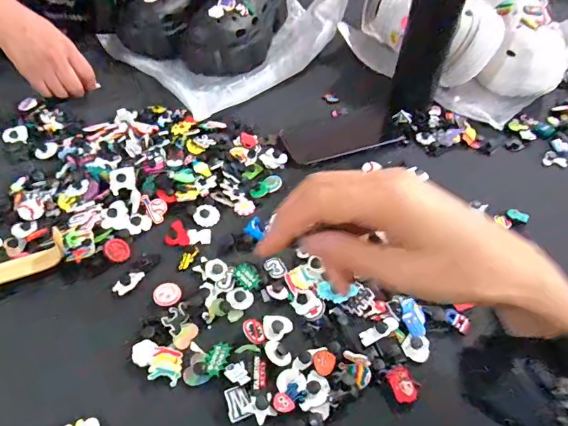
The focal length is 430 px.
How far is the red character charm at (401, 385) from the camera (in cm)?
37.5
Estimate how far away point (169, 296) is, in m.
0.428
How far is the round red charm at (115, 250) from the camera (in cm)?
46.1
